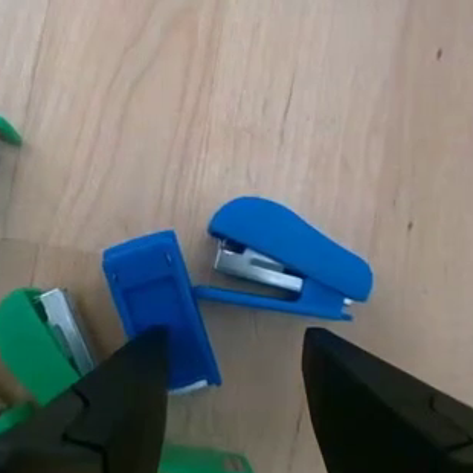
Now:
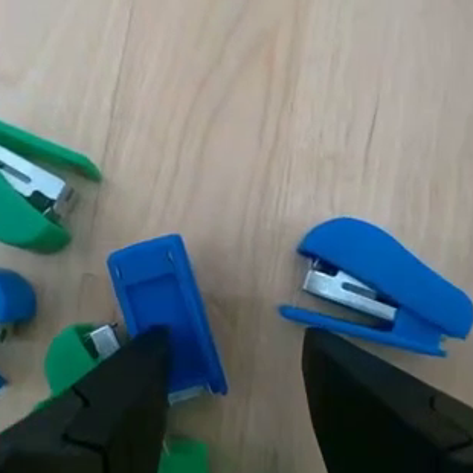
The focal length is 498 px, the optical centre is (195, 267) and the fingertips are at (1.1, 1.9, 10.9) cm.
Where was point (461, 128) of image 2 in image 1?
[369, 109]
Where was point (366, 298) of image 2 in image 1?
[274, 272]
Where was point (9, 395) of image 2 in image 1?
out of view
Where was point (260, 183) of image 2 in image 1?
[178, 153]
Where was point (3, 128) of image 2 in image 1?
out of view
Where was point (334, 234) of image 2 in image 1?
[242, 214]
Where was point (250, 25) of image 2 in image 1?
out of view
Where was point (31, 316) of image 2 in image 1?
out of view
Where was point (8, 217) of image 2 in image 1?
out of view
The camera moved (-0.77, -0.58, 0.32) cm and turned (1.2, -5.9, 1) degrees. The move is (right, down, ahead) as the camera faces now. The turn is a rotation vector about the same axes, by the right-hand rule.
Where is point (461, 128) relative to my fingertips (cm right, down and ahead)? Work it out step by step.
Same point in image 1: (369, 109)
Lens distortion: small
Corrected for the turn = (369, 109) rotated by (-1.2, 5.9, -1) degrees = (425, 110)
Parallax in x = 425 − 461 = -36 px
Pixels from centre = 425 − 195 = 230 px
Depth = (focal length × move right − pixels from centre × move ahead) ÷ parallax = (498 × (-0.77) − 230 × 0.32) ÷ (-36) = (-383.46 − 73.6) ÷ (-36) = -457.06 ÷ (-36) = 12.7 cm
Right of the camera = (x − centre x) × depth ÷ focal length = (461 − 195) × 12.7 ÷ 498 = 6.8 cm
Down from the camera = (y − centre y) × depth ÷ focal length = (128 − 267) × 12.7 ÷ 498 = -3.5 cm
Offset = (right, down, depth) − fingertips = (6.8, -3.5, 12.7) − (1.1, 1.9, 10.9) = (5.7, -5.4, 1.8) cm
Between the fingers? no
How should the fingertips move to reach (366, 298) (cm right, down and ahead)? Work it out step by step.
Same point in image 1: (274, 272)
Lens distortion: small
Corrected for the turn = (274, 272) rotated by (-1.2, 5.9, -1) degrees = (328, 281)
Parallax in x = 328 − 366 = -38 px
Pixels from centre = 328 − 195 = 133 px
Depth = (focal length × move right − pixels from centre × move ahead) ÷ parallax = (498 × (-0.77) − 133 × 0.32) ÷ (-38) = (-383.46 − 42.56) ÷ (-38) = -426.02 ÷ (-38) = 11.2 cm
Right of the camera = (x − centre x) × depth ÷ focal length = (366 − 195) × 11.2 ÷ 498 = 3.8 cm
Down from the camera = (y − centre y) × depth ÷ focal length = (298 − 267) × 11.2 ÷ 498 = 0.7 cm
Offset = (right, down, depth) − fingertips = (3.8, 0.7, 11.2) − (1.1, 1.9, 10.9) = (2.7, -1.2, 0.3) cm
Between the fingers? maybe
